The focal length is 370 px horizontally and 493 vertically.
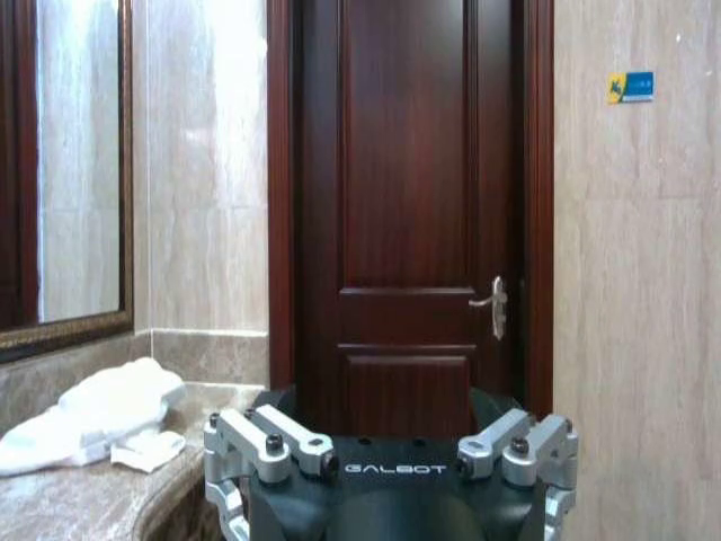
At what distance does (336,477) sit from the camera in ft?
0.42

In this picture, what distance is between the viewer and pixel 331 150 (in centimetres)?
118.4

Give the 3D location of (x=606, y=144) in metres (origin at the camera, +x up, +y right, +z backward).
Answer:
(0.286, 0.710, -1.056)

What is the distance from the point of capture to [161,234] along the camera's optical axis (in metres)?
1.14

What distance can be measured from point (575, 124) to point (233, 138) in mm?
1028

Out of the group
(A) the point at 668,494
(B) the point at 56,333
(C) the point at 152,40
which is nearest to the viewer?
(B) the point at 56,333

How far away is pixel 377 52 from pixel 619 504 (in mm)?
1257

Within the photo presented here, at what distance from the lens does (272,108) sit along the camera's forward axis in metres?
1.09

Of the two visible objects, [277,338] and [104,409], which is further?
[277,338]

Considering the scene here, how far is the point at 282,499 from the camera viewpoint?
0.395 feet

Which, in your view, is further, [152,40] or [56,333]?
[152,40]

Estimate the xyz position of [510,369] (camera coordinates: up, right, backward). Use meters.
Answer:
(-0.221, 0.464, -1.145)

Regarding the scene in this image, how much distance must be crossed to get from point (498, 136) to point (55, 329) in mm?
1227

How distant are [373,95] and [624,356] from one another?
3.142 feet

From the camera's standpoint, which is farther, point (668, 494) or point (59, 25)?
point (59, 25)

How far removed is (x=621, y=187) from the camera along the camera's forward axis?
105.1cm

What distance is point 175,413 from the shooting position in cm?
90.3

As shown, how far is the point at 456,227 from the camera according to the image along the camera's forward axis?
116.2 centimetres

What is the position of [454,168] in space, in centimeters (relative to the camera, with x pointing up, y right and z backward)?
(25.5, 28.9, -116.0)

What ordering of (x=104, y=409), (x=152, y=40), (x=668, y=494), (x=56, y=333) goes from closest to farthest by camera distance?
(x=104, y=409) < (x=56, y=333) < (x=668, y=494) < (x=152, y=40)

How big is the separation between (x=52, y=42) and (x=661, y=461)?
2097 millimetres

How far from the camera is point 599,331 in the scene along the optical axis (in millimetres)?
1049

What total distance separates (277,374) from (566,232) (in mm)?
902
